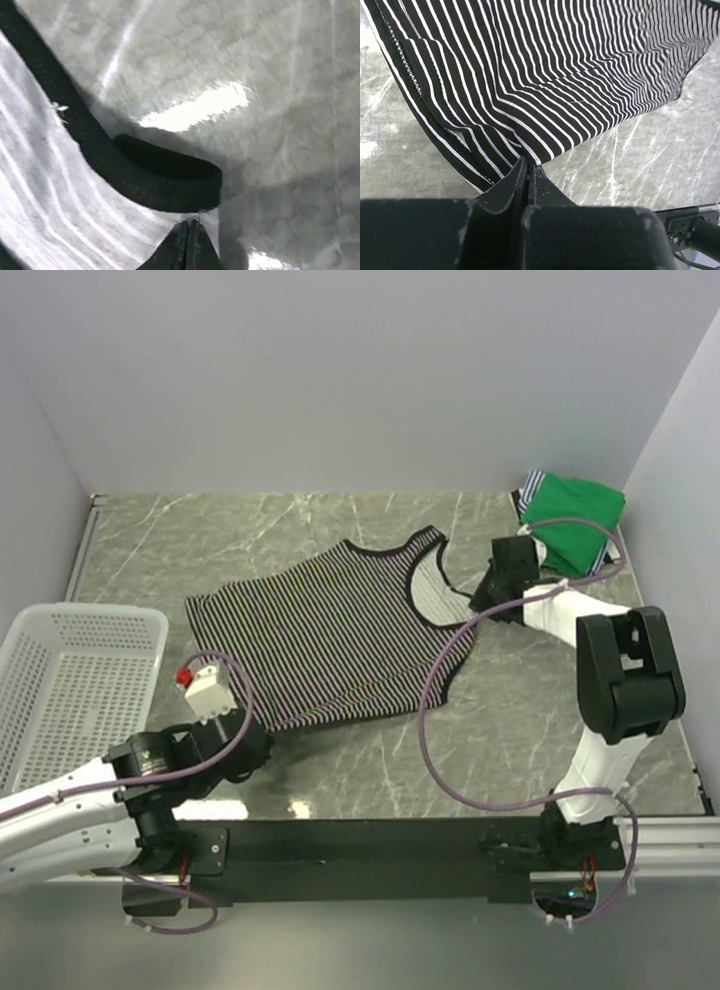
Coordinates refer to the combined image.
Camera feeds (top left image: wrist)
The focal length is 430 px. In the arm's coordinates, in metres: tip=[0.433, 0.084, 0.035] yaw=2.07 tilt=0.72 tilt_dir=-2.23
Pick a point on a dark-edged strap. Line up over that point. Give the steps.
Dark-edged strap: at (151, 168)
Spot straight below the gripper: (209, 217)
Error right in the picture ≈ -0.023 m
Error up in the picture ≈ 0.018 m
Picture right, in the arm's axes = (cos(yaw), sin(yaw)) = (cos(2.07), sin(2.07)) = (-0.479, 0.878)
Picture up, in the arm's axes = (-sin(yaw), cos(yaw)) = (-0.878, -0.479)
Move = error right · picture right + error up · picture up = -0.023 · (-0.479, 0.878) + 0.018 · (-0.878, -0.479) = (-0.005, -0.029) m
Target = tip + move = (0.433, 0.084) + (-0.005, -0.029) = (0.428, 0.055) m
Distance to move = √((-0.005)² + (-0.029)²) = 0.029 m
Lined up before moving (within 0.02 m)? 0.029 ≥ 0.02, so no
